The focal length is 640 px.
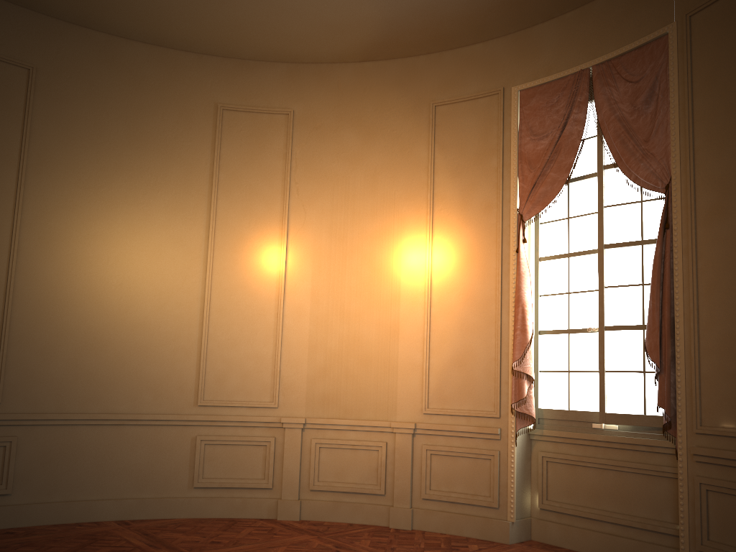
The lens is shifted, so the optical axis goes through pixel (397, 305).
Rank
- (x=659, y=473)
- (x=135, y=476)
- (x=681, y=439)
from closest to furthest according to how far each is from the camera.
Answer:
1. (x=681, y=439)
2. (x=659, y=473)
3. (x=135, y=476)

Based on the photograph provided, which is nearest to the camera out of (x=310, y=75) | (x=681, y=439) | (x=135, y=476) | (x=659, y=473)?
(x=681, y=439)

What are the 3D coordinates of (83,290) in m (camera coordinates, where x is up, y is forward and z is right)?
(0.13, 5.45, -2.69)

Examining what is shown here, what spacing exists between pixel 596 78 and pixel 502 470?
3.16 meters

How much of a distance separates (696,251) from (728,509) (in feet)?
5.23

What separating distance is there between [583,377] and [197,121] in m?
4.15

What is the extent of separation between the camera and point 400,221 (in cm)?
580

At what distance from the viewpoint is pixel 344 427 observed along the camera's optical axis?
5.66m

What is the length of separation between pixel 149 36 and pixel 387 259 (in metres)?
2.95

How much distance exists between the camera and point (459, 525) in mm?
5207

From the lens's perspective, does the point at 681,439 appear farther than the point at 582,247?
No

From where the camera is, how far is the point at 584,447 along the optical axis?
4.90m

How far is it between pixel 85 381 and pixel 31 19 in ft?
10.2

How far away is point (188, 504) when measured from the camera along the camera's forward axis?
18.2ft

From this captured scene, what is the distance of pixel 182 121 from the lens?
592 cm

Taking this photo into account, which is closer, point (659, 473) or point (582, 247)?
point (659, 473)

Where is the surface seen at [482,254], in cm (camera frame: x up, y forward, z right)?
(44, 543, 73)

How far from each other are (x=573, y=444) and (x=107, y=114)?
4887 millimetres

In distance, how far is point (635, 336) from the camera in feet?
15.2

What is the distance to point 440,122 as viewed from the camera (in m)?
5.78

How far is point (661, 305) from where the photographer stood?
169 inches

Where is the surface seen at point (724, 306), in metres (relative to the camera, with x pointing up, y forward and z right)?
(-0.01, 3.90, 2.00)

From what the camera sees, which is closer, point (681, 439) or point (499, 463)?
point (681, 439)
